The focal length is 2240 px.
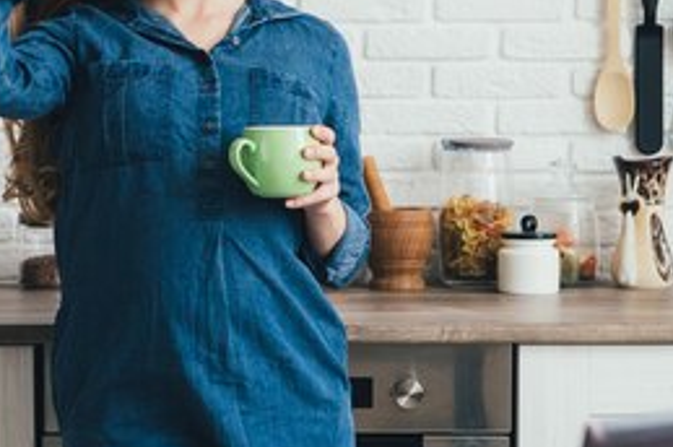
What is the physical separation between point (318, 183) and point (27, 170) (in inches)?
20.7

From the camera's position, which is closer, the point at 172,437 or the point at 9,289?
the point at 172,437

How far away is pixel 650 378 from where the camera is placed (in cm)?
363

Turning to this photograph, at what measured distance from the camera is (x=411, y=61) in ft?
14.0

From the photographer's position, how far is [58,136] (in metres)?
3.10

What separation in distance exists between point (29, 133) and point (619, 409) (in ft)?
3.57

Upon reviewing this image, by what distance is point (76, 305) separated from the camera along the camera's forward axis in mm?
3031

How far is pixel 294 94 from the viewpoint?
3.02m

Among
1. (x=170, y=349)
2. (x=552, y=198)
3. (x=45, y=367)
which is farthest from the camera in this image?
(x=552, y=198)

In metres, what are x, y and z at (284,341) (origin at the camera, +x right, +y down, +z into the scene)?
(-0.07, 0.16, 2.97)

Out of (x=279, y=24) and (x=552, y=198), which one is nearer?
(x=279, y=24)

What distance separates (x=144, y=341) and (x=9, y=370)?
0.67 metres

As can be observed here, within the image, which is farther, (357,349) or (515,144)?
(515,144)

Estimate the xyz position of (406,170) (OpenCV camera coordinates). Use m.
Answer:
(0.13, -0.10, 4.28)

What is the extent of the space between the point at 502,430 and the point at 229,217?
2.77 ft

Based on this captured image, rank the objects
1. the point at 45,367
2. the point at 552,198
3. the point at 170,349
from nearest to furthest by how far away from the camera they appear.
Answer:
the point at 170,349 → the point at 45,367 → the point at 552,198

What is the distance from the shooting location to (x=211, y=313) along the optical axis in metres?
2.94

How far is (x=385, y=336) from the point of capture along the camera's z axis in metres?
3.52

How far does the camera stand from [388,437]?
3.61 meters

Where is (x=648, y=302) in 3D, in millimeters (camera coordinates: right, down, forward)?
(543, 138, 3932)

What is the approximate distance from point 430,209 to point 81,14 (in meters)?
1.25

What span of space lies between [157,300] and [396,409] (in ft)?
2.50

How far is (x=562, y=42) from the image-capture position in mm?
4293
